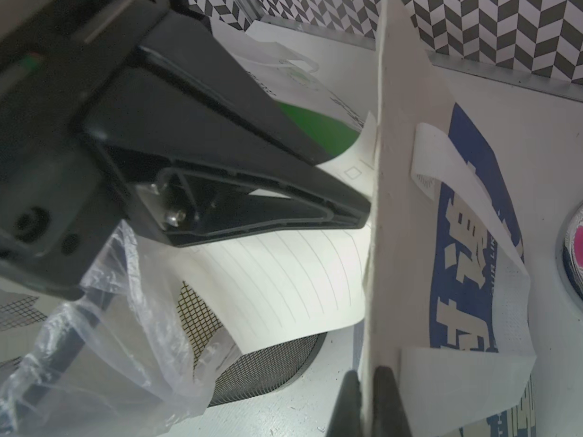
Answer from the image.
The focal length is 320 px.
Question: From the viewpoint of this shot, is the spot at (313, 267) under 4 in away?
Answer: nope

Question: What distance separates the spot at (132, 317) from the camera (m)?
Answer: Looks like 0.16 m.

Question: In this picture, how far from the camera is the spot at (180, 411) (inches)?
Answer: Roughly 7 in from the viewpoint.

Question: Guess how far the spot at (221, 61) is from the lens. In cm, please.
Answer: Estimated at 10 cm.

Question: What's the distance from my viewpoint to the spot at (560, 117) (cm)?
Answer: The depth is 33 cm.

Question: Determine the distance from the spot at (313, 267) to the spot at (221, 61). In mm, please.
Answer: It comes to 81 mm.

